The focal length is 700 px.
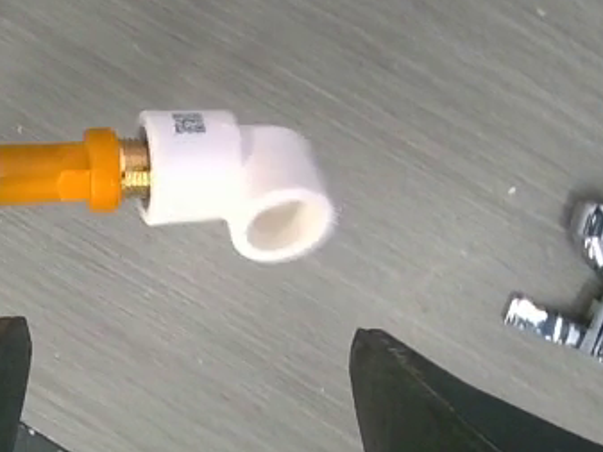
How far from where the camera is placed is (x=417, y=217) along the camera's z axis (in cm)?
40.0

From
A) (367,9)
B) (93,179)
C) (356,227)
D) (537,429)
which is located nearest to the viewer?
(537,429)

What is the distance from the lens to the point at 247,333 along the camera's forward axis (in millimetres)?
419

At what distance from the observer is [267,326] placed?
418 millimetres

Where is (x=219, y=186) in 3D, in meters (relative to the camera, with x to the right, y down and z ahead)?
(-0.024, -0.011, 0.202)

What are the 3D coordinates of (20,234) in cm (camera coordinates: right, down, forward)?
(-17.2, 0.5, 41.0)

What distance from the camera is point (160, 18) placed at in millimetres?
379

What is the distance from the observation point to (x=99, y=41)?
0.38m

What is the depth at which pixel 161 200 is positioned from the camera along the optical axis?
198 mm

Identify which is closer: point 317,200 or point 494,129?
point 317,200

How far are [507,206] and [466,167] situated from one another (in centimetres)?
3.1

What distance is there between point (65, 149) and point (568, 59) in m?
0.28

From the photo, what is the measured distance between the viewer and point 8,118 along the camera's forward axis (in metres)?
0.39

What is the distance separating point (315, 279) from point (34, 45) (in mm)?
209

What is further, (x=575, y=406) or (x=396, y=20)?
(x=575, y=406)

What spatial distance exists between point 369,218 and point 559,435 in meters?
0.31

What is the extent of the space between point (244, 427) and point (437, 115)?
219 mm

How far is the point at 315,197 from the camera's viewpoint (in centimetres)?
20.7

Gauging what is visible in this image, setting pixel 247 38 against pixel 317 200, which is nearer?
pixel 317 200

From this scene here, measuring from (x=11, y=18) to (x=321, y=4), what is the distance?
0.17 metres

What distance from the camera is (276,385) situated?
0.43 metres

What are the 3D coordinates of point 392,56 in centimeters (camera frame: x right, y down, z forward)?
(4.6, -8.9, 38.0)

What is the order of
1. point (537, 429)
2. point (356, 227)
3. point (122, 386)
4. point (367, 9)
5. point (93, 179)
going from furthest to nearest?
point (122, 386), point (356, 227), point (367, 9), point (93, 179), point (537, 429)
